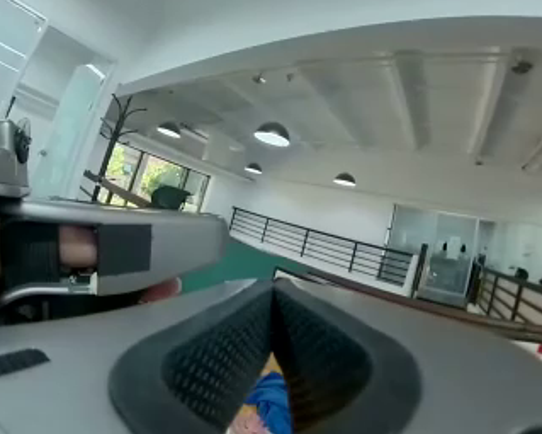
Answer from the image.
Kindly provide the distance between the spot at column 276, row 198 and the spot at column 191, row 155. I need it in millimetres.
Approx. 2685mm.
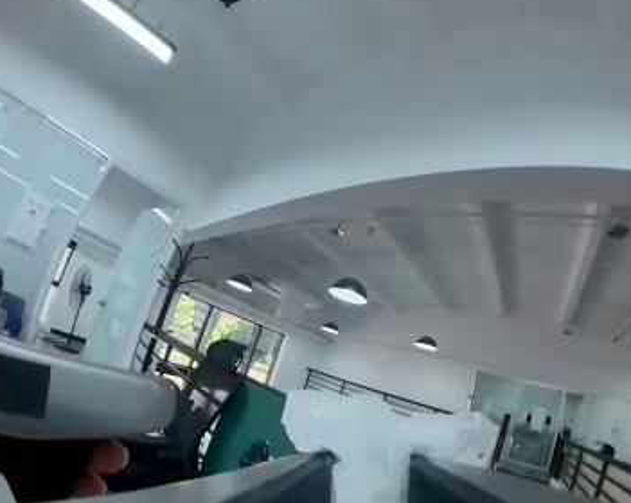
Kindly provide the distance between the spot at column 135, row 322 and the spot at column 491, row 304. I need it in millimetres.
Approx. 5933mm.
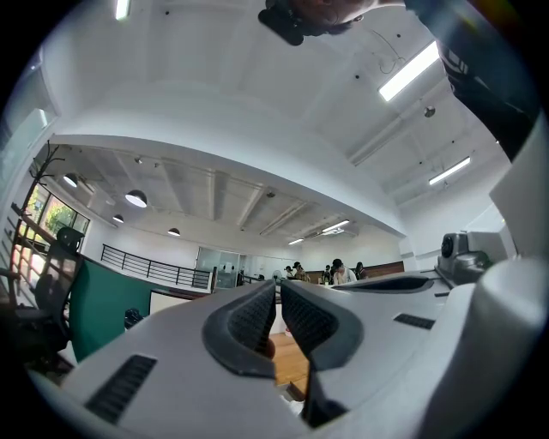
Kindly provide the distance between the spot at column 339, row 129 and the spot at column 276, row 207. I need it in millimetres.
Approx. 3194mm.
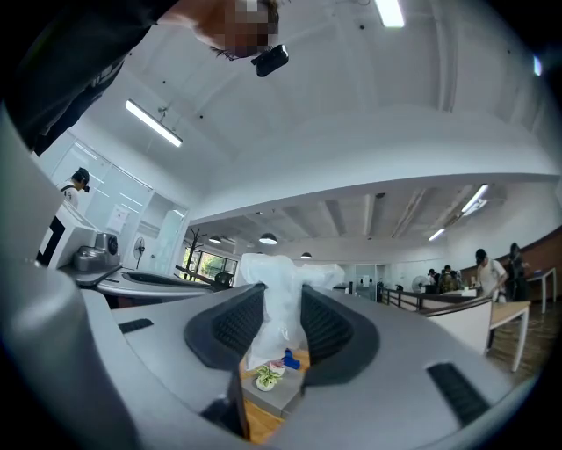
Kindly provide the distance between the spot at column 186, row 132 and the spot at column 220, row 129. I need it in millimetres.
Approx. 884mm.
